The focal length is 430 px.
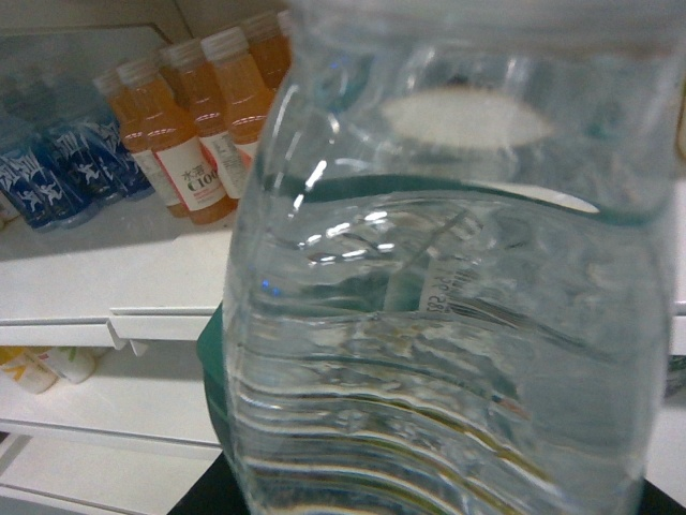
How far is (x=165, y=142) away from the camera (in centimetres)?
48.7

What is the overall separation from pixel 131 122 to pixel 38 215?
359 millimetres

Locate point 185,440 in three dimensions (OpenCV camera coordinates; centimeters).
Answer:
(-26.8, 28.1, 69.0)

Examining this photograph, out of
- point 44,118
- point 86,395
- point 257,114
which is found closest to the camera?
point 257,114

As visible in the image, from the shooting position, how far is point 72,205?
71.0 centimetres

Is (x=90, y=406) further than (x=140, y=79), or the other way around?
(x=90, y=406)

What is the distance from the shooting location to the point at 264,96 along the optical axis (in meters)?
0.41

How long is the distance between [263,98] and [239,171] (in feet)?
0.38

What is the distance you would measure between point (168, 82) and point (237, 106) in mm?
141

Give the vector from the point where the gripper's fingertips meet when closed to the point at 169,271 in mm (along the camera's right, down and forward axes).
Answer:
(-216, -18, 385)

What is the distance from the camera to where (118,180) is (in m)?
0.70

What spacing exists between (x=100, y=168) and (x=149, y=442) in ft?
1.53

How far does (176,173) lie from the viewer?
505mm

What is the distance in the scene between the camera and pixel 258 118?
1.324ft

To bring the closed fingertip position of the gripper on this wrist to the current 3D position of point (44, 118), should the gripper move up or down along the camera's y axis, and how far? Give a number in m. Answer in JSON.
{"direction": "up", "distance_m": 0.254}

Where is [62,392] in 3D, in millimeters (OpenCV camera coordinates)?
(-597, 258, 877)

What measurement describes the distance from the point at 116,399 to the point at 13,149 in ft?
1.53

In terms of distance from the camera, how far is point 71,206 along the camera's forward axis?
0.71 m

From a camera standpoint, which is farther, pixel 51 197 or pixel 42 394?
pixel 42 394

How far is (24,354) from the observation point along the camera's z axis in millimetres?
855

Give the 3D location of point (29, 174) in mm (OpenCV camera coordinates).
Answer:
(-509, -148, 669)

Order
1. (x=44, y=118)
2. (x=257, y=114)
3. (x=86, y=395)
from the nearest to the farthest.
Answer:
(x=257, y=114) → (x=44, y=118) → (x=86, y=395)

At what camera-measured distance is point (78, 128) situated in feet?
2.12

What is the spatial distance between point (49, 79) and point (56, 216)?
21.5 cm

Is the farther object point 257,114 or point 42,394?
point 42,394

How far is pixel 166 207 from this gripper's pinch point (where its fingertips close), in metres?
0.65
